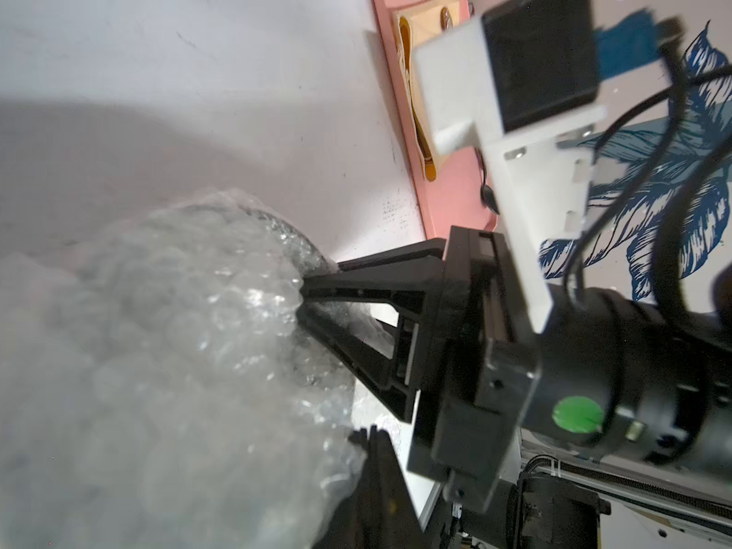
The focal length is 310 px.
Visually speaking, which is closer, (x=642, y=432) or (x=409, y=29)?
(x=642, y=432)

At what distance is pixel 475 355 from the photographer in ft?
0.340

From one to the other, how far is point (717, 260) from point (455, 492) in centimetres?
53.2

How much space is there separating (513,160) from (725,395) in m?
0.092

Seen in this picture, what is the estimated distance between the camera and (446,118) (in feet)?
0.293

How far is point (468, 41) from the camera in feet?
0.273

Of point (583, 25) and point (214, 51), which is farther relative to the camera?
point (214, 51)

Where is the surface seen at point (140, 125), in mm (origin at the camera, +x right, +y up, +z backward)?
(-94, 59, -128)

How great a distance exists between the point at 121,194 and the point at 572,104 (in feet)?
0.522

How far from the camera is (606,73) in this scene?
3.24 inches

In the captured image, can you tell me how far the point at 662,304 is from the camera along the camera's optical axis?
4.01 inches

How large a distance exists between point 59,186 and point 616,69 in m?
0.179

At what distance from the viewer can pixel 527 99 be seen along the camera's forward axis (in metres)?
0.083

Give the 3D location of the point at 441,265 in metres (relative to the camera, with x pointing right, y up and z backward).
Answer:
(0.030, 0.004, -0.123)

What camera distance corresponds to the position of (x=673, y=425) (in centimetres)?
9.6

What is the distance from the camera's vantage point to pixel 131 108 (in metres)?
0.125

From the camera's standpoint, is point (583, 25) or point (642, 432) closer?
point (583, 25)
